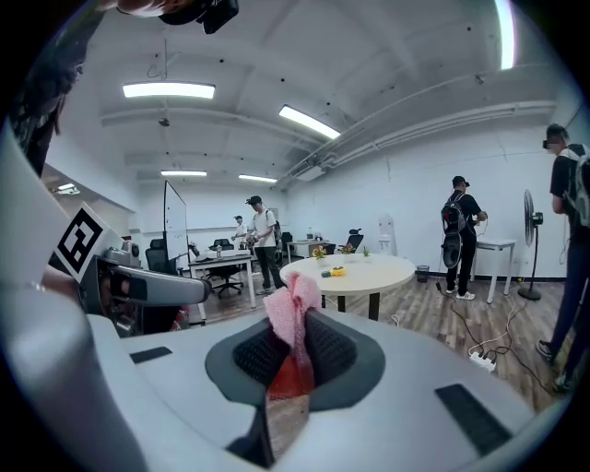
Tell me how far into the scene the point at x=195, y=195 sits, measured from the camera. (in metres)
Answer:
approx. 4.11 m
The point at x=399, y=171 — depth? (in metres)
Answer:
approx. 2.56 m
At what distance from the camera does the point at x=324, y=160 appear? (in metres)
Answer:
approx. 3.68 m
Which is farther out, the point at x=344, y=216 or the point at x=384, y=228?
Answer:
the point at x=344, y=216
The point at x=384, y=228 and the point at x=277, y=111: distance? (in metres)
Answer:
approx. 3.55 m
distance from camera to the point at x=228, y=267? (in metres)
Answer:
approx. 2.52 m
The point at x=277, y=111 — depth? (in metres)
Answer:
approx. 2.40 m
